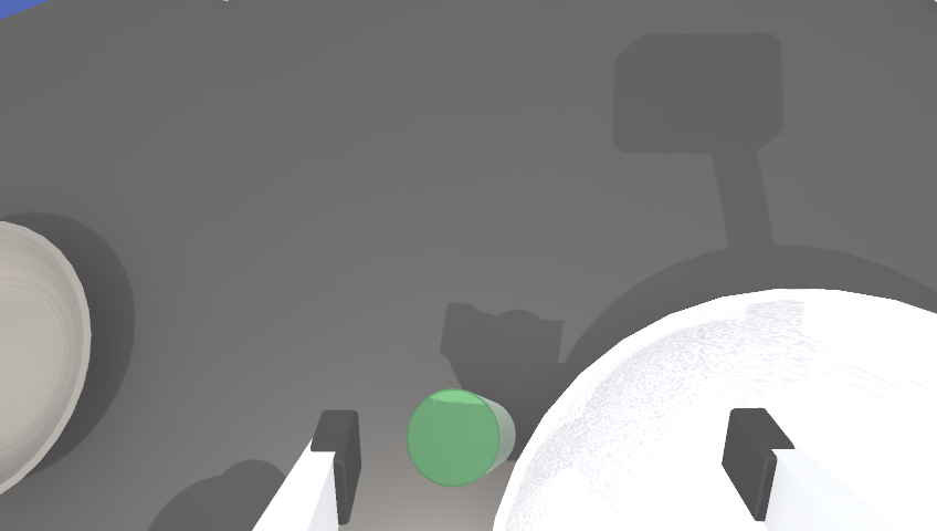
| the cylinder at pixel (459, 437) lateral offset from jaws | 2.0 cm to the left |
| fingertip move to the point at (381, 189) | 5.2 cm to the left, 3.2 cm up, 12.3 cm forward |
| jaw tips to the point at (536, 341) forward along the gripper's axis | 8.0 cm |
| the point at (106, 268) distance (gripper tips) | 20.6 cm |
| the cylinder at pixel (459, 437) along-axis offset from the jaw tips | 0.7 cm |
